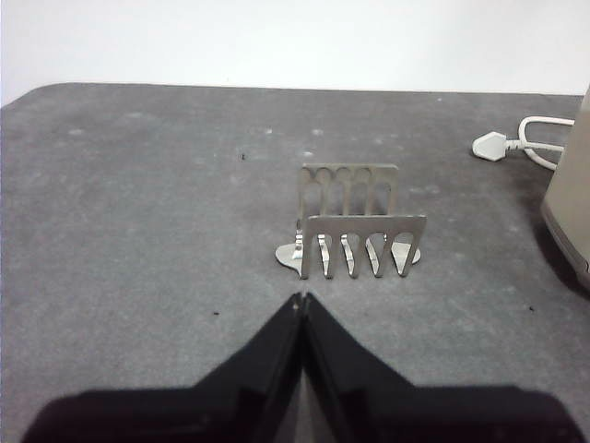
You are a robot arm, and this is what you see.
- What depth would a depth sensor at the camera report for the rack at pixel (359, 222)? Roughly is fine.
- 11 in.
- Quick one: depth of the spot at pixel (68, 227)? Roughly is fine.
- 14 in.
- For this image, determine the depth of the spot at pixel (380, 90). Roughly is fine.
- 28 in.
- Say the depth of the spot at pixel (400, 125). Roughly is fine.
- 23 in.
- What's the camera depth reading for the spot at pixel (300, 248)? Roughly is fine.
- 13 in.
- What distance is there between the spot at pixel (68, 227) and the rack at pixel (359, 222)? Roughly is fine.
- 10 in.
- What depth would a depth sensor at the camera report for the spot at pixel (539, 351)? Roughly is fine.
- 10 in.
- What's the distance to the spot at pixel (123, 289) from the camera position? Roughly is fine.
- 12 in.
